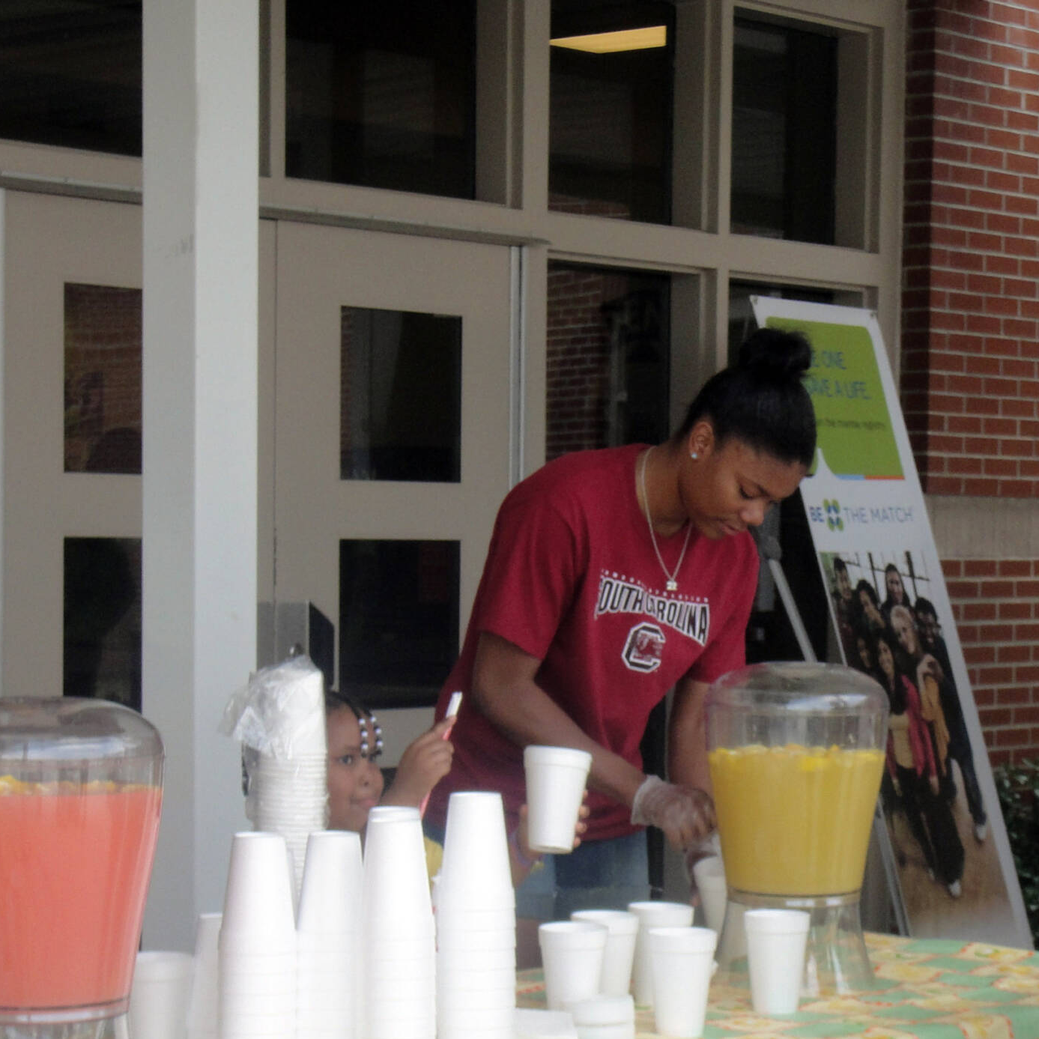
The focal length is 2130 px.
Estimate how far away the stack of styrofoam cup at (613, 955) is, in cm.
290.6
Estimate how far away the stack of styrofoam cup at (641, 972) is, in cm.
304.1
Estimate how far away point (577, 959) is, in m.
2.816
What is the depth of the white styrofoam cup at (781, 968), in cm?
297.5
